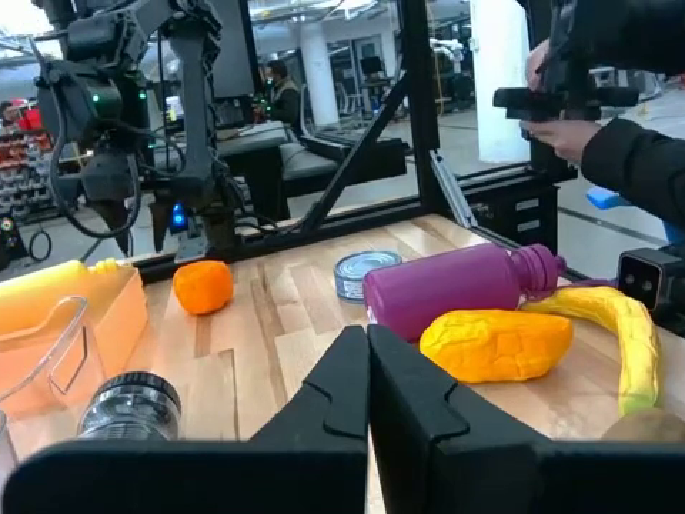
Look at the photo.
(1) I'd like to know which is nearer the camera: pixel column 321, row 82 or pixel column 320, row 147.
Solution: Pixel column 320, row 147.
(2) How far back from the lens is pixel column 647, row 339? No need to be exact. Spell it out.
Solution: Three hundred thirty millimetres.
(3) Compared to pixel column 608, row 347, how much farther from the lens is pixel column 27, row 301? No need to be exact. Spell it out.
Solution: Eighty-six millimetres.
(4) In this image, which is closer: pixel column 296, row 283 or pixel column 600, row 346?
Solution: Pixel column 600, row 346.
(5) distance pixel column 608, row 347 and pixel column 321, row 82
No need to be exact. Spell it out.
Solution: Four thousand millimetres.
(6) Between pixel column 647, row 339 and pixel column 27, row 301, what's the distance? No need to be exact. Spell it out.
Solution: Five hundred sixty-four millimetres.
